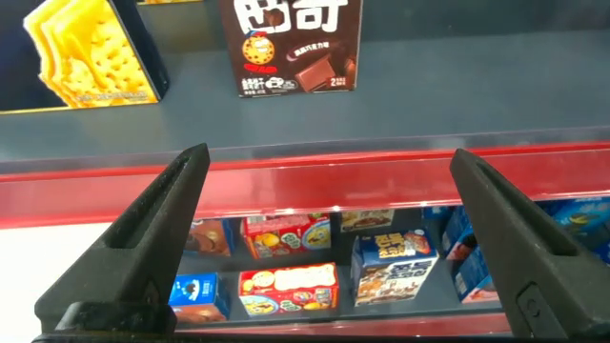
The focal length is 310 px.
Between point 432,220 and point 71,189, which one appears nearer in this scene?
point 71,189

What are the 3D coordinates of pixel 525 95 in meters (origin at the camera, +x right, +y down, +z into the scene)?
(0.170, -0.059, 0.240)

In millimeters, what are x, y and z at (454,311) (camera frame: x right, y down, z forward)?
(262, 246, 544)

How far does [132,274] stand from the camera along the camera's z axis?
0.237 feet

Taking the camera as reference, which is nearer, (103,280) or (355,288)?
(103,280)

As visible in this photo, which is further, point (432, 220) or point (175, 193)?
point (432, 220)

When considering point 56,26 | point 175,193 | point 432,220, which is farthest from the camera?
point 432,220

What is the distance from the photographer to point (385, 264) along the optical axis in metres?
0.44

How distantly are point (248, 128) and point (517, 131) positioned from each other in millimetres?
185

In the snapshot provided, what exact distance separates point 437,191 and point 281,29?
0.15 m

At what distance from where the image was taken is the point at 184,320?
507mm

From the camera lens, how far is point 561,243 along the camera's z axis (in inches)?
3.15

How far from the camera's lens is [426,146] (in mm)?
209

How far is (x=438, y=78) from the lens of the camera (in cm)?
25.7

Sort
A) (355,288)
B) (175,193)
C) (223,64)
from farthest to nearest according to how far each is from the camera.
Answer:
(355,288) → (223,64) → (175,193)

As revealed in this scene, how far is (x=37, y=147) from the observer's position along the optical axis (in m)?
0.22

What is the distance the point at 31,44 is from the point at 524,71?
0.37 metres

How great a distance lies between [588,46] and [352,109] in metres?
0.24

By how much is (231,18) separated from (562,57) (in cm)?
28.3

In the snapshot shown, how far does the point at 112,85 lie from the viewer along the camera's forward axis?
0.23 m

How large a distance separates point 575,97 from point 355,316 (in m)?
0.45

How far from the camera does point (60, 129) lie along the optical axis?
233 millimetres

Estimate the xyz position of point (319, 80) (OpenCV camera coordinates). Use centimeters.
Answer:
(1.1, -6.9, 23.6)
